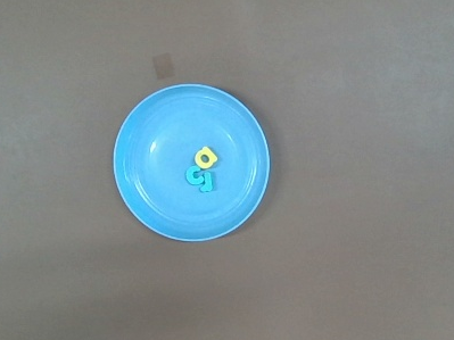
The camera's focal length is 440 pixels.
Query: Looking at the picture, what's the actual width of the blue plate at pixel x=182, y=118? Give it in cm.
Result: 19.6
